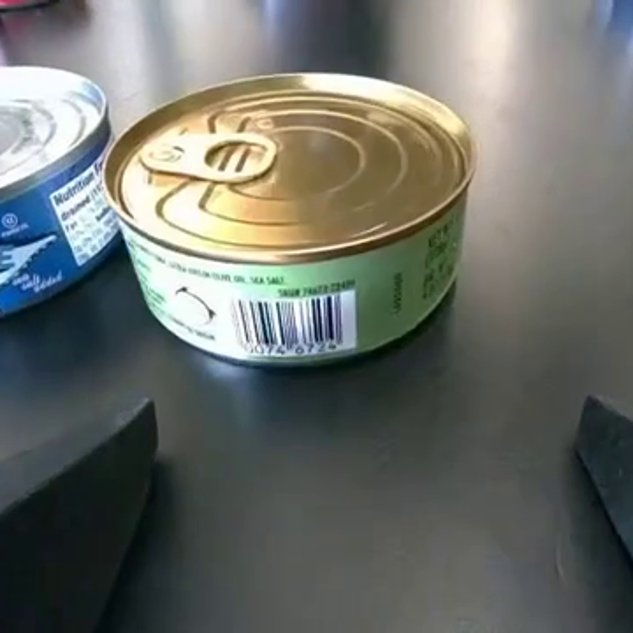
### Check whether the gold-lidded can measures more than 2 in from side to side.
yes

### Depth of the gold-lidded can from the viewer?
about 5 in

